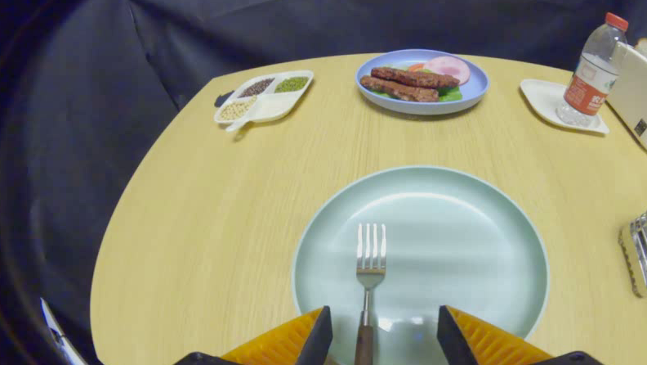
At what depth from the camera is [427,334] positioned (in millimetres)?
154

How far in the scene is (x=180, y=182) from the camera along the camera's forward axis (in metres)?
0.360

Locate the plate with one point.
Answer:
[478, 242]

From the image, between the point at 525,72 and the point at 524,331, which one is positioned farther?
the point at 525,72

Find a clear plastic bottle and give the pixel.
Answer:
(591,74)

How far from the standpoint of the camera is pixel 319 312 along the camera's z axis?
141 millimetres

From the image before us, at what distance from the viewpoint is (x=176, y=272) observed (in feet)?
0.831

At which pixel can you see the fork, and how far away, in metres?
(365,324), 0.159 metres

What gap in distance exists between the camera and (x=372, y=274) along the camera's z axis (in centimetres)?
19.9

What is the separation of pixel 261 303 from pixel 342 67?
0.484m

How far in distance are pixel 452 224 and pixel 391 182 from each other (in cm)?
7.3

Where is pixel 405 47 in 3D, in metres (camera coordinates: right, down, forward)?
(0.179, -0.392, 0.556)

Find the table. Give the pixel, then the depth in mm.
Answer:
(200,226), 290 mm

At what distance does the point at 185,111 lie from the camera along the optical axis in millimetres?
554

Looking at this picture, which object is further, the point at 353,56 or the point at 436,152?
the point at 353,56

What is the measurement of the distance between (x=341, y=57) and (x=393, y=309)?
558mm

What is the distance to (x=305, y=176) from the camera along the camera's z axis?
30.1cm

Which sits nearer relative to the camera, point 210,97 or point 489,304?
point 489,304

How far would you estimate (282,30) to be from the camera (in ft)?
1.880

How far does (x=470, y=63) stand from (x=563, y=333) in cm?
46.7

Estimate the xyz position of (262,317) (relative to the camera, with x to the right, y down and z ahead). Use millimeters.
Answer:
(-62, 132, 201)
